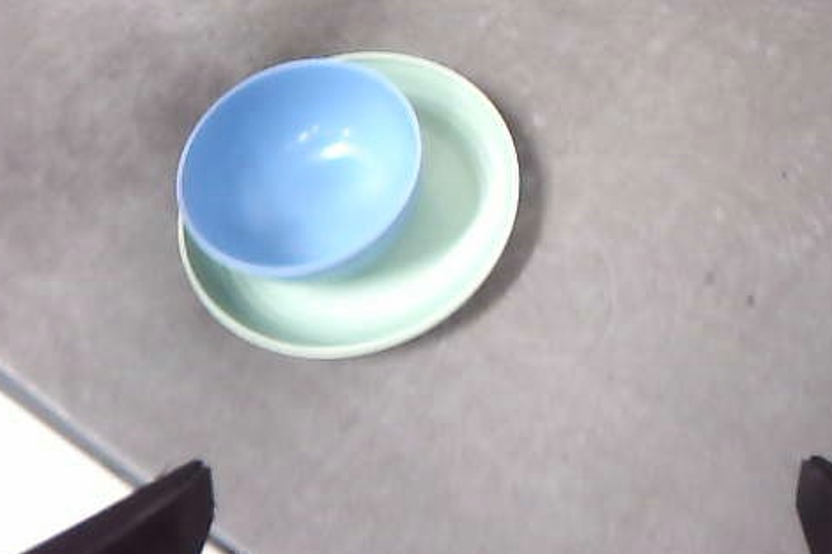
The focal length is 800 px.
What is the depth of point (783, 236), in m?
0.445
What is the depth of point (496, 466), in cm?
41.2
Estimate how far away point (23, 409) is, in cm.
45.8
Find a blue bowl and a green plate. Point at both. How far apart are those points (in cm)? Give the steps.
Blue bowl: at (300, 163), depth ≈ 48.6 cm
Green plate: at (362, 308), depth ≈ 44.8 cm
Gap in the image plane ≈ 9.8 cm
Depth gap = 48.6 - 44.8 = 3.8 cm
Distance = √(gap in the image plane² + depth gap²) = √(9.8² + 3.8²) = 10.5 cm
